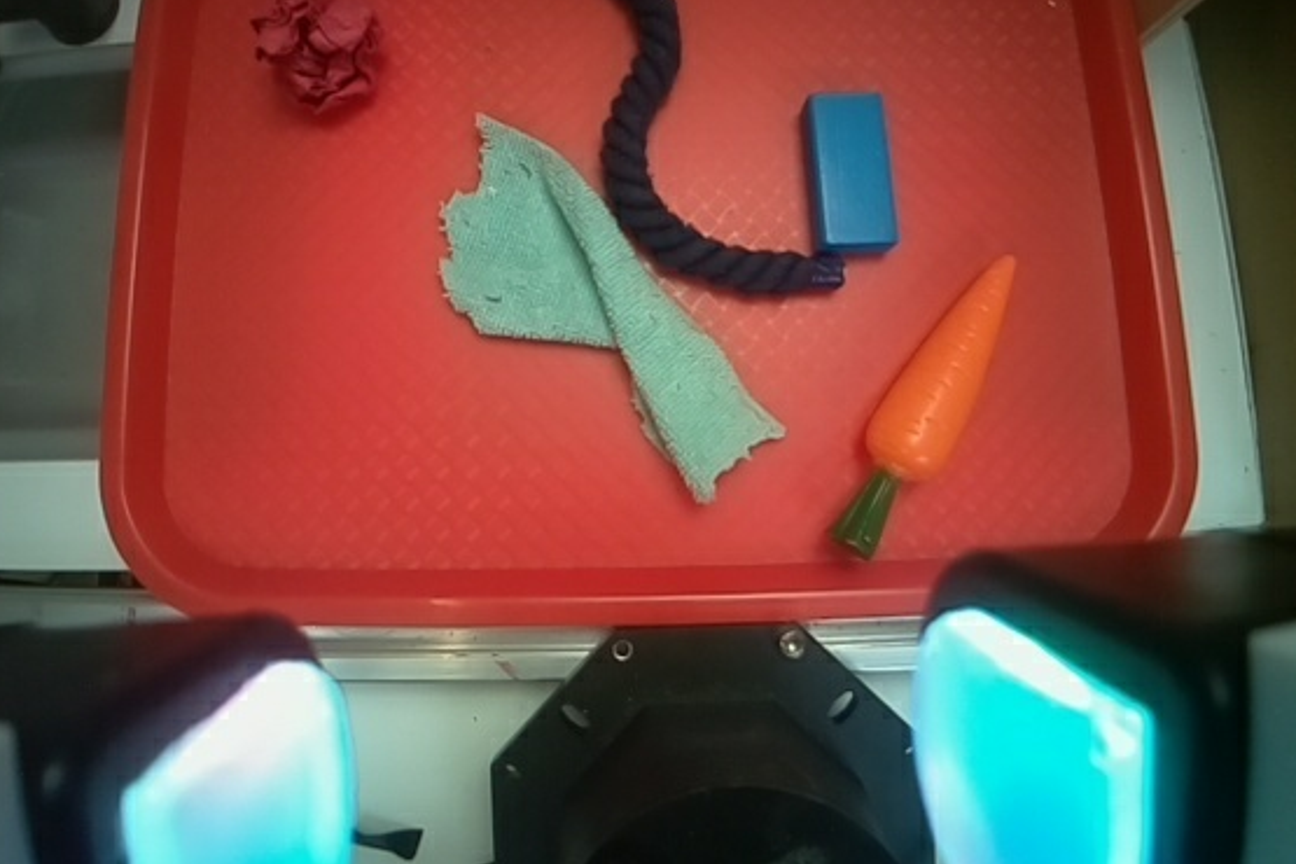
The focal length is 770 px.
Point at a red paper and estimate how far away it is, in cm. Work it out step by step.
Location: (321, 40)
Edges: (258, 37), (374, 64)
Span in the image = √((374 - 258)² + (64 - 37)²) = 119 px
True span ≈ 4.7 cm
Depth = focal length × true span / span in the image = 770 × 4.7 / 119 = 30.4 cm
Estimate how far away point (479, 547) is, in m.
0.302
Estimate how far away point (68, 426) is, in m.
0.317
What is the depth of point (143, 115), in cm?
31.0
